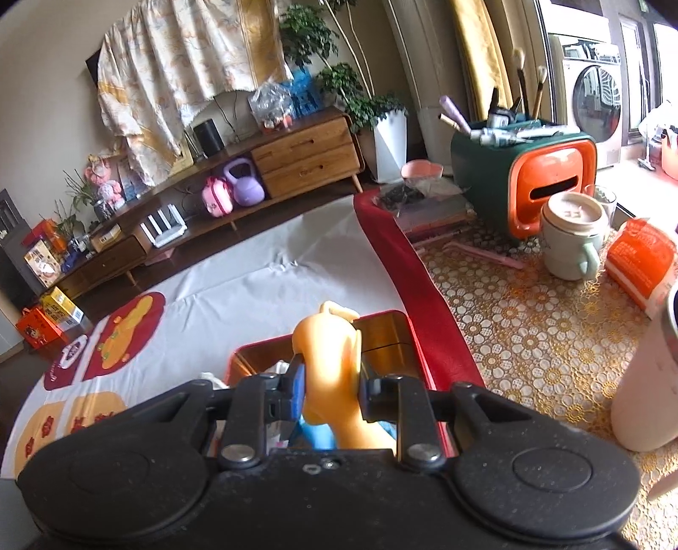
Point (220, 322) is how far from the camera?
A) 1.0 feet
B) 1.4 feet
B)
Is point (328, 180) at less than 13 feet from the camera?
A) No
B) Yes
B)
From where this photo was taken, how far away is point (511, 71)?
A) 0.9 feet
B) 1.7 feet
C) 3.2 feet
C)
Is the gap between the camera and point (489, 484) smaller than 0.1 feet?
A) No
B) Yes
A)
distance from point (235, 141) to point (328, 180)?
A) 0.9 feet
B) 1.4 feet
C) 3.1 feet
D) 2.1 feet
D)
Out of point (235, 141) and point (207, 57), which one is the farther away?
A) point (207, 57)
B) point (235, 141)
B)
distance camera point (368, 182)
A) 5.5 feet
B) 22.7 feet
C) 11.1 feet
A)
